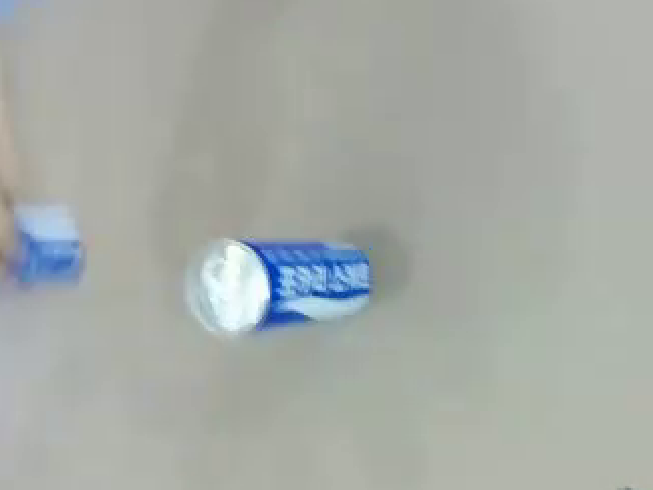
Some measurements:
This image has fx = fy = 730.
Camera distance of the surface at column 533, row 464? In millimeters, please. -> about 442 millimeters
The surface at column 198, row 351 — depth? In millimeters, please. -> about 570 millimeters
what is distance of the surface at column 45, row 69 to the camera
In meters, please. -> about 0.656 meters
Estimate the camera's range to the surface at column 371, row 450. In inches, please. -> about 19.6 inches
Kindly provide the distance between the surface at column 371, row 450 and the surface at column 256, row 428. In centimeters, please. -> about 9.8 centimeters
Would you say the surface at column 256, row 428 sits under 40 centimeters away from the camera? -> no
